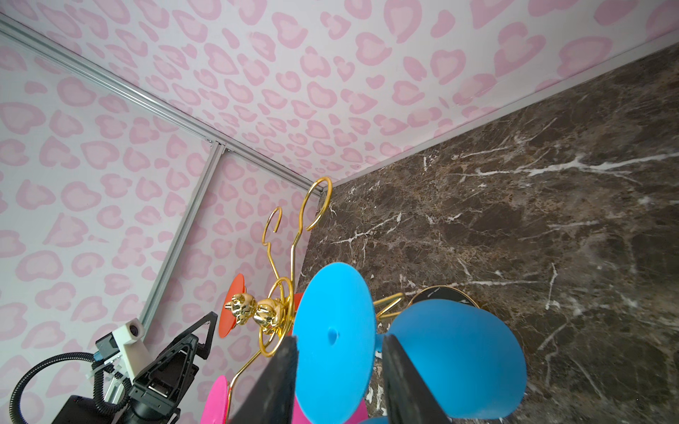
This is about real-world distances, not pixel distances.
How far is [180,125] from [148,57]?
7.82 inches

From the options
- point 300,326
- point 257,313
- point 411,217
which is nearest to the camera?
point 300,326

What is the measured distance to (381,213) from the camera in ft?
1.99

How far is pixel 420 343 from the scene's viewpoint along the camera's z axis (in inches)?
6.23

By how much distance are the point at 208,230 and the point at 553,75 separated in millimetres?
890

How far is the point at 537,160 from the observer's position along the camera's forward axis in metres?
0.36

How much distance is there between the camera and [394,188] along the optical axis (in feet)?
1.97

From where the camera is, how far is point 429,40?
1.269 feet

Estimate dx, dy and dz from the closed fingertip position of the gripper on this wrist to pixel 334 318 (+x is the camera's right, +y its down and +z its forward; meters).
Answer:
(-0.002, 0.005, 0.040)

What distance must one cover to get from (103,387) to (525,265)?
63.5 centimetres

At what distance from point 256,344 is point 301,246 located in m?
0.35

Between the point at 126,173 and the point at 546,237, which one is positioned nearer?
the point at 546,237

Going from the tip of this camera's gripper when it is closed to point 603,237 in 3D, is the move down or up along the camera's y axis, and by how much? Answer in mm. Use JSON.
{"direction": "up", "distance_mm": 24}

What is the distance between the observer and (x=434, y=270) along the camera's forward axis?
43.3cm

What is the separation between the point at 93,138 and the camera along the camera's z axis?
63.1 centimetres

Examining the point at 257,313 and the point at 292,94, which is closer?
the point at 257,313

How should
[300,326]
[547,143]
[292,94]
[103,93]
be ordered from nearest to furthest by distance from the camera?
1. [300,326]
2. [547,143]
3. [292,94]
4. [103,93]

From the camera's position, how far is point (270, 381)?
0.226ft

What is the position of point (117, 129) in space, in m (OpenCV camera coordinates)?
(-0.613, -0.218, 0.661)

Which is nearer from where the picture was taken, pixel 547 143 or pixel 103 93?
pixel 547 143

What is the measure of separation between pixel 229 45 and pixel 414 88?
38.7 cm

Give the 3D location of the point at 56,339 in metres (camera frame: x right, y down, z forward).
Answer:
(-0.661, 0.278, 0.557)

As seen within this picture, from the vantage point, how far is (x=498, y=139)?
1.386 feet

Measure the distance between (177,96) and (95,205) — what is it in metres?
0.34

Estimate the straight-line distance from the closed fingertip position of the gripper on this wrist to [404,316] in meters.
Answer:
0.10

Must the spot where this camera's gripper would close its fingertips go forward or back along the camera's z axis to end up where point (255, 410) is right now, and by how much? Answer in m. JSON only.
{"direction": "back", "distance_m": 0.035}

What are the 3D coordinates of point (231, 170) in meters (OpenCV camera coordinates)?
(-0.364, -0.137, 0.820)
